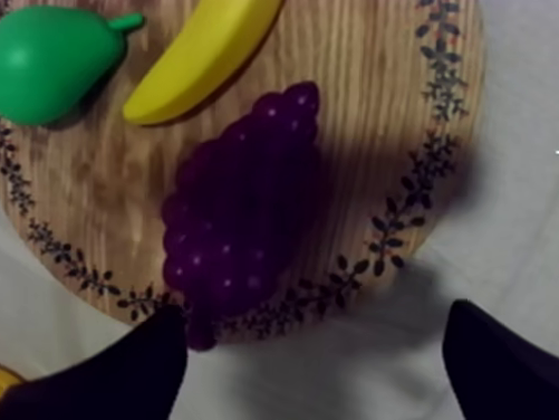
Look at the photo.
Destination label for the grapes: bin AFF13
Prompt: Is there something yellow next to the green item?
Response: Yes, a yellow toy banana is next to it.

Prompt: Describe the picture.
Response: Toy fruit, including purple grapes, a yellow banana and a green pear-like piece, sits on a round wood-look board with a dark leafy border, with dark gripper fingers at the bottom.

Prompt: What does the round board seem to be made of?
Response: Wood, or something wood-look

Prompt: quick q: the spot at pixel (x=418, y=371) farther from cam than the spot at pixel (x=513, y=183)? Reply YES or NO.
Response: YES

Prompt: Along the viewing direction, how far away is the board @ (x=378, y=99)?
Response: 213 millimetres

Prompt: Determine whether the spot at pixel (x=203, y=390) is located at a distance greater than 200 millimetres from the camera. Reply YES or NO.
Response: YES

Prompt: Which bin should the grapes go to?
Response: The grapes should go to bin AFF13.

